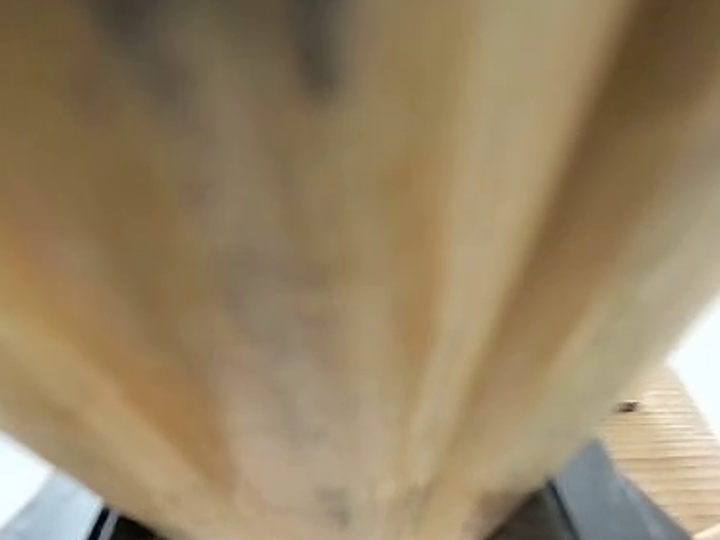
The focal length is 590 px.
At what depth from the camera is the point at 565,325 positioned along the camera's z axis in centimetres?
4.7

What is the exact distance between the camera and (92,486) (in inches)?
2.32

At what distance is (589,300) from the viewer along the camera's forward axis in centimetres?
4.5

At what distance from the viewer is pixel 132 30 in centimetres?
3.3

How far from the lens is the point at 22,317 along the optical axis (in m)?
0.043

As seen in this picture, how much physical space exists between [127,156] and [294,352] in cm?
1.8

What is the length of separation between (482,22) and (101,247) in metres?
0.027

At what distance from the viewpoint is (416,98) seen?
1.41 inches

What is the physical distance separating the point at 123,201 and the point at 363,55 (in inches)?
0.68

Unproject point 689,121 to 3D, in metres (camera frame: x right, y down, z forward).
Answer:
(0.020, -0.009, 0.038)

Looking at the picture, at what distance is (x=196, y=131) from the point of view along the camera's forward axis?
0.118 ft

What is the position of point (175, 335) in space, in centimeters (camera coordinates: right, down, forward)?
(-1.4, 0.5, 4.5)

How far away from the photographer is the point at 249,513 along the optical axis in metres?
0.061

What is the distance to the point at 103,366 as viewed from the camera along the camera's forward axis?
0.046 metres

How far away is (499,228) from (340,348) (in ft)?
0.049

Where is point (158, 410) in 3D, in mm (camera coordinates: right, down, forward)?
(-18, 12, 50)
